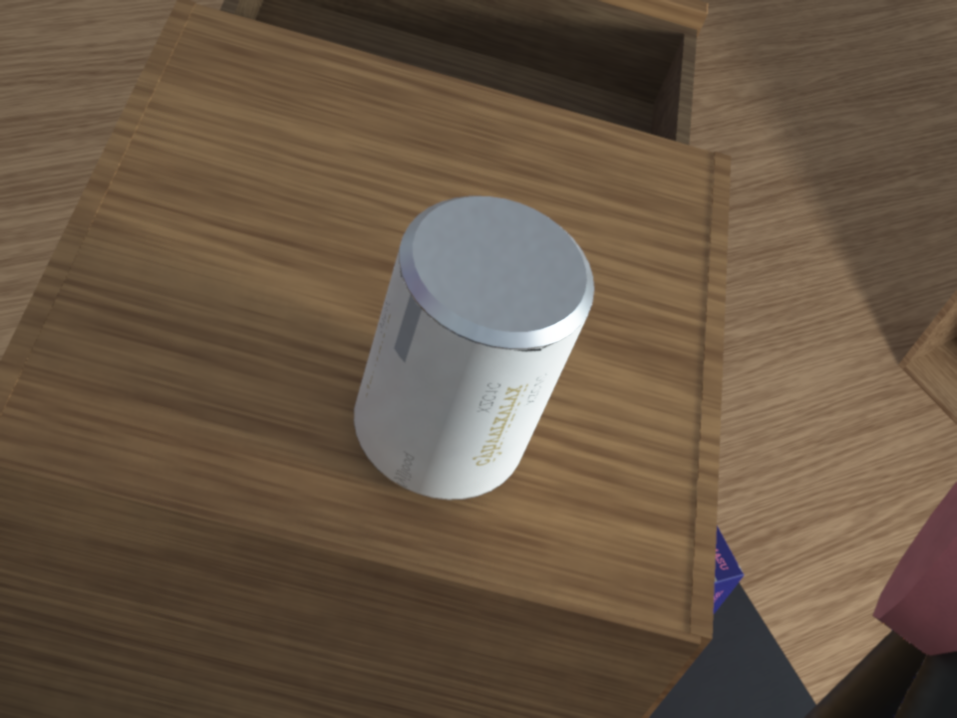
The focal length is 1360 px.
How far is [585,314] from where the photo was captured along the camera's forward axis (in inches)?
19.66

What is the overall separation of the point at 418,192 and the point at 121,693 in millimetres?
285

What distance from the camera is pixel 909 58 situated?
2.988 metres

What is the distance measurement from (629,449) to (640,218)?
14.6 cm

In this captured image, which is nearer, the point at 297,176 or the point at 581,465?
the point at 581,465

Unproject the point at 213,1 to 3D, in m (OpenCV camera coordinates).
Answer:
(-0.496, -0.670, 2.559)

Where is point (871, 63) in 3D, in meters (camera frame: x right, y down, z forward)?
(0.848, -0.637, 2.942)

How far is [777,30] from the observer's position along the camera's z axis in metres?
2.934

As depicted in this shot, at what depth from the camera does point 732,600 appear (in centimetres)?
109.7

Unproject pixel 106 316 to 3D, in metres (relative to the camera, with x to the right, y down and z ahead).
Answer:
(-0.158, -0.018, 0.580)

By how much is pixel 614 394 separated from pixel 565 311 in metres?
0.135

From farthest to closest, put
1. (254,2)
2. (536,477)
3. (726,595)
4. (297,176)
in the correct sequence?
(726,595) → (254,2) → (297,176) → (536,477)

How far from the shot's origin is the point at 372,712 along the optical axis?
2.105 ft

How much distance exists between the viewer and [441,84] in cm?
72.4

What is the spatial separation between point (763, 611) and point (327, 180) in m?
1.509

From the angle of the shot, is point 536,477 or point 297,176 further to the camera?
point 297,176

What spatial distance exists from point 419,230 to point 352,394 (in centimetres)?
11.0

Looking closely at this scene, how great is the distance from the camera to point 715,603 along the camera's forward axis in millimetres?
946

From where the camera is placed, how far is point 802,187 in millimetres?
2631

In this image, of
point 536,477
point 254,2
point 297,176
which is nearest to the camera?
point 536,477

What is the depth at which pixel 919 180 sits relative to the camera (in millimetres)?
2730

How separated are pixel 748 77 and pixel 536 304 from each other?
2441mm
